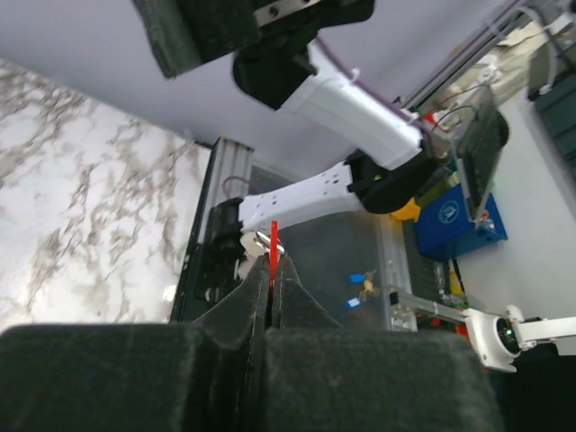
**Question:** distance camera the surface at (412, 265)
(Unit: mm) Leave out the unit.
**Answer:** 2319

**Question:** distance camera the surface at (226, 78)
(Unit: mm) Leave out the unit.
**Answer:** 718

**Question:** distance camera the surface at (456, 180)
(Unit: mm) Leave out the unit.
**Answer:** 2437

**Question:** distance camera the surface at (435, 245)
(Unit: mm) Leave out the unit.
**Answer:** 2323

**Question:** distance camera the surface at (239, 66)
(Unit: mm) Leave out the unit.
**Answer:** 303

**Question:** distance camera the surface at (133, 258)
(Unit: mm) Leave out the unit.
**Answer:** 609

